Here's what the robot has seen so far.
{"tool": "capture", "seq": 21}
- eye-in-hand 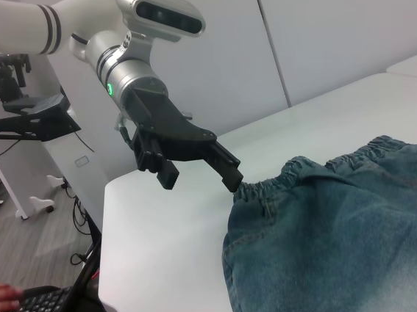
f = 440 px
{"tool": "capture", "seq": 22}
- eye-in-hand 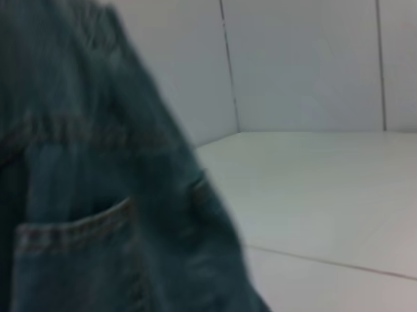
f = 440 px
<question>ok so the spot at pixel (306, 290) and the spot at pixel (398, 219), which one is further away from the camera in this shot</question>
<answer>the spot at pixel (398, 219)</answer>
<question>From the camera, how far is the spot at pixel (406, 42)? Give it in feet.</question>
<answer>2.7 feet</answer>
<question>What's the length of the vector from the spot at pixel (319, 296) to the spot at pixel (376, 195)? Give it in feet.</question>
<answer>0.8 feet</answer>
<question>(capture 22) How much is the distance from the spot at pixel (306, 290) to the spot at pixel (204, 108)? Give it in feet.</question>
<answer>2.2 feet</answer>
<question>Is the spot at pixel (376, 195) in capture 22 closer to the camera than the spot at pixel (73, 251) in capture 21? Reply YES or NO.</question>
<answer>YES</answer>
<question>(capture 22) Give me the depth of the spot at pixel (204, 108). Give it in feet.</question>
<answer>3.3 feet</answer>
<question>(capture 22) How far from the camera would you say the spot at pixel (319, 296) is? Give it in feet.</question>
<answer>1.2 feet</answer>
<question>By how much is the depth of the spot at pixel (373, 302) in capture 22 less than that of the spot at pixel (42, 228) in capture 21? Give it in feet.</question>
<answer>8.9 feet</answer>
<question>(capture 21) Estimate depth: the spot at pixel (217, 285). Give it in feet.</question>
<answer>1.4 feet</answer>
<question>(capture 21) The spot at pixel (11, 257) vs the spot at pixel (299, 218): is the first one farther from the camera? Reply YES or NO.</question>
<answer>YES</answer>
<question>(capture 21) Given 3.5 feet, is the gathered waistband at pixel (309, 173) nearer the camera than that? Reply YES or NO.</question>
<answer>YES</answer>
